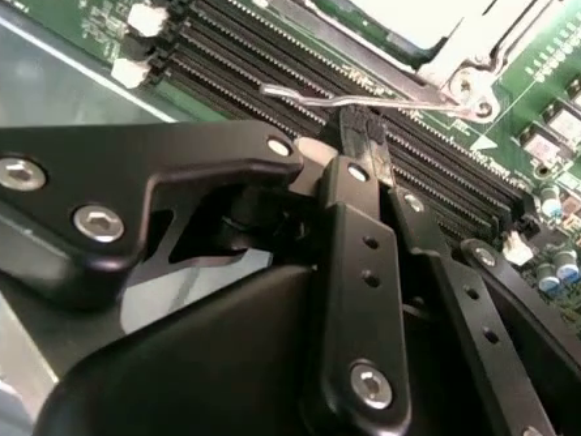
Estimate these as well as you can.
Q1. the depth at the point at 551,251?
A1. 20.0 centimeters.

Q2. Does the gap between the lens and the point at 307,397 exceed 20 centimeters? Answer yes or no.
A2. No.

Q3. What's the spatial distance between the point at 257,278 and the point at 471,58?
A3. 11.2 centimeters.

